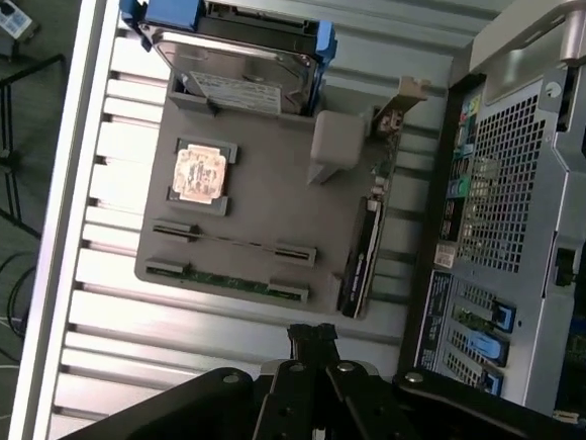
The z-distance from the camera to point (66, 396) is 14.6 in.
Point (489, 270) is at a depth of 10.4 in.
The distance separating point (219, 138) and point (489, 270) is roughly 9.6 in.
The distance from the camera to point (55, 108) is 46.1 in.
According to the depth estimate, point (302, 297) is 13.5 in from the camera.
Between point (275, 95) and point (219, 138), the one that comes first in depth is point (275, 95).
